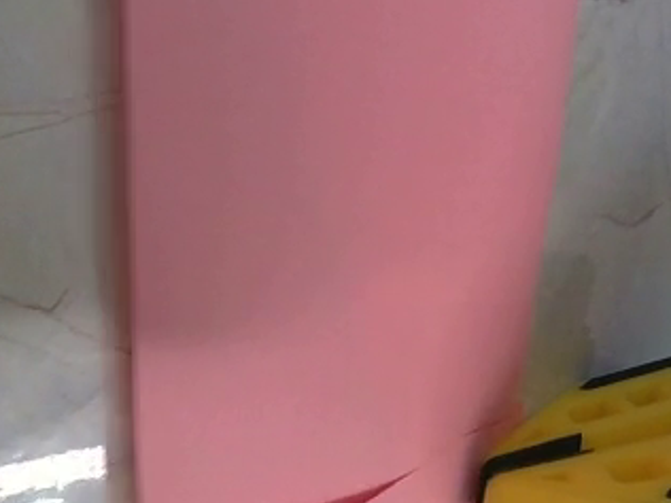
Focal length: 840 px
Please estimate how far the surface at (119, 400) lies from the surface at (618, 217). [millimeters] around 128 mm
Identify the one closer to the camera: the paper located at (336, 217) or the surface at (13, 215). the surface at (13, 215)
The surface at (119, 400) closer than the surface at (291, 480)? yes
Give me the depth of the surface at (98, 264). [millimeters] around 106 mm
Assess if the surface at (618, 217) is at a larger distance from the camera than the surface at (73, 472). yes
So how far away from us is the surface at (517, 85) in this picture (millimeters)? around 156 mm
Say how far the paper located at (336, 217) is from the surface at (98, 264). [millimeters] around 42 mm
